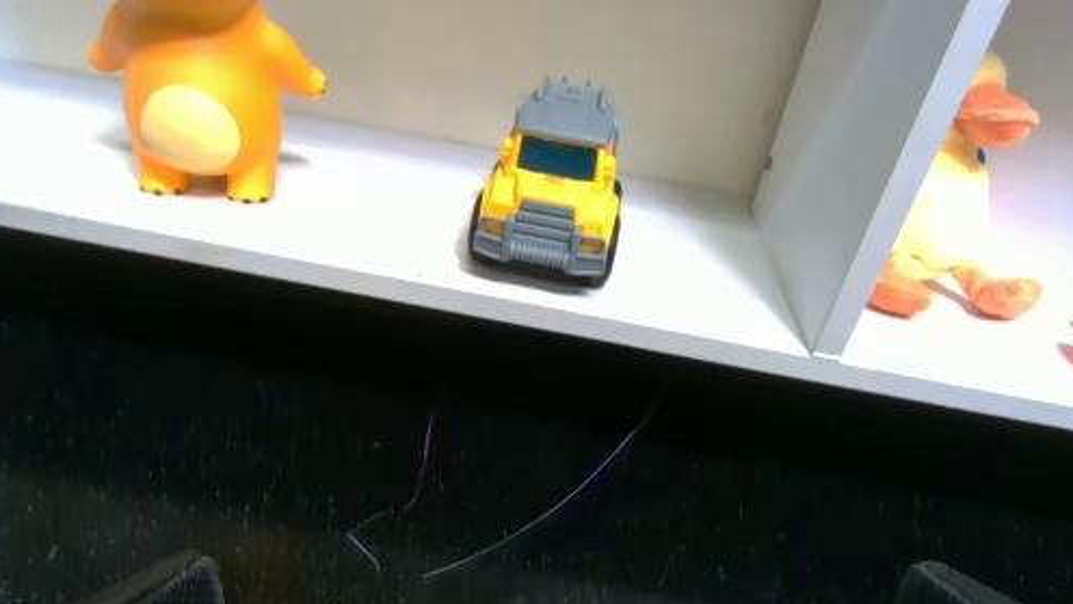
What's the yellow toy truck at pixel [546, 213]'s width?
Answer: Approximately 5 centimeters.
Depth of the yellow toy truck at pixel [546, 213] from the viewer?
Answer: It's roughly 28 centimeters from the lens.
